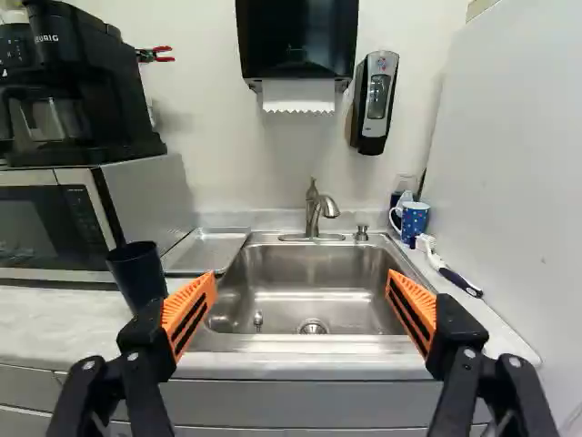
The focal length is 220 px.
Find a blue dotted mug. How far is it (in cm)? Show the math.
Position in the image: (415, 211)
Edges: (395, 229), (429, 208)
Apparent size = sqrt((429 - 395)^2 + (229 - 208)^2) = 40 px
True size: about 14.0 cm
Distance from the camera = focal length * true size / apparent size = 220 * 14.0 / 40 = 77.0 cm
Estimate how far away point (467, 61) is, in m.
0.575
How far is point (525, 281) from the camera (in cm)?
42.3
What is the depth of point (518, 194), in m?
0.439
